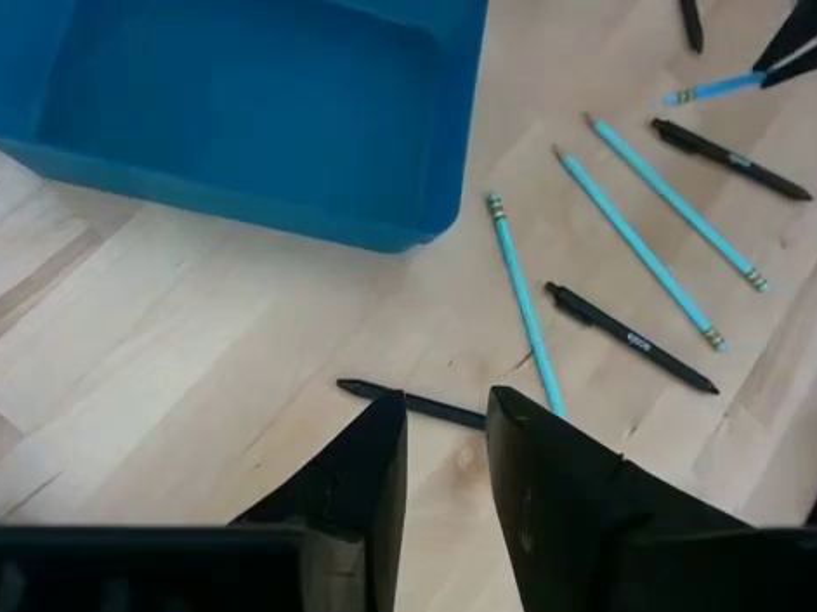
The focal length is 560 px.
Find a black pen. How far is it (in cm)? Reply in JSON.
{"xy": [573, 304], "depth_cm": 37.5}
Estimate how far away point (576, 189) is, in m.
0.399
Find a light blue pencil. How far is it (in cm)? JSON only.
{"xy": [604, 201], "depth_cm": 39.8}
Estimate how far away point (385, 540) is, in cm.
7.1
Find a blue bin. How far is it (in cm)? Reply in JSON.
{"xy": [261, 111], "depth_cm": 35.9}
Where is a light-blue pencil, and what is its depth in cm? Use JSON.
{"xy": [607, 132], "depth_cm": 41.1}
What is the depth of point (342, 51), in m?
0.377
